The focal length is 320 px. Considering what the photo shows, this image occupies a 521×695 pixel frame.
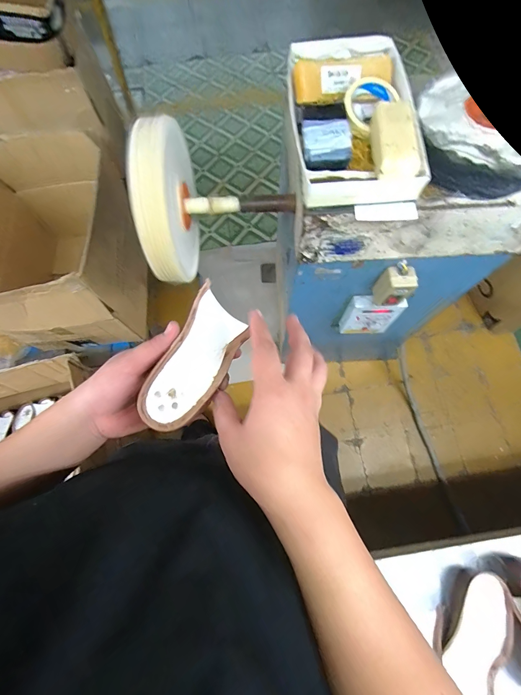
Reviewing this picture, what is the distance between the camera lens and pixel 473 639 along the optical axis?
1.556 feet

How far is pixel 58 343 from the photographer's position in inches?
42.88

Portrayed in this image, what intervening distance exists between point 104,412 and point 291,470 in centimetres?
20.8

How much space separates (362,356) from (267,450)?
1201 mm

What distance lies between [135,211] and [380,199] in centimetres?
39.5

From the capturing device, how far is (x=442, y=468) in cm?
138.9

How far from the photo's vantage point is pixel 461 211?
538 millimetres

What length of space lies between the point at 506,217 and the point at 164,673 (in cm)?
71.8

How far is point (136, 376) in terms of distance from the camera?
0.340 metres

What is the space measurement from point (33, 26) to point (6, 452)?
1147mm

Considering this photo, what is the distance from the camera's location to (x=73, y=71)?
1065mm

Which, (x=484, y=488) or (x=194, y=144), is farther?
(x=194, y=144)

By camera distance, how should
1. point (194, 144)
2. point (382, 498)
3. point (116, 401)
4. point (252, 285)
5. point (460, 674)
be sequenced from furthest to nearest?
point (194, 144), point (252, 285), point (382, 498), point (460, 674), point (116, 401)

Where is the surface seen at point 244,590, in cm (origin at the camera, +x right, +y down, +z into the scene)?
(-1.1, 16.2, 21.6)

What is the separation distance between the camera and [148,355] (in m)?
0.340

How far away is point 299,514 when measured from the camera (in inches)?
10.20

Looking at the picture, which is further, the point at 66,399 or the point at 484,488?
the point at 484,488

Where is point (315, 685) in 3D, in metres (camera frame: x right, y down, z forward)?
(0.036, 0.217, 0.207)

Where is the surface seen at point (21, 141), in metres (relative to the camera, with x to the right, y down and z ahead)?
(-0.710, -0.611, 0.958)

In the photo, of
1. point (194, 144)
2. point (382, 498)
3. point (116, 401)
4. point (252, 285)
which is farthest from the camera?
point (194, 144)

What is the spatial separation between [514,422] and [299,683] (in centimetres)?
159.3

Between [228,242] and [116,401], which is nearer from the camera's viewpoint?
[116,401]

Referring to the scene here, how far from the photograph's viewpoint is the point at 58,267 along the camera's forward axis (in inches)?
45.55
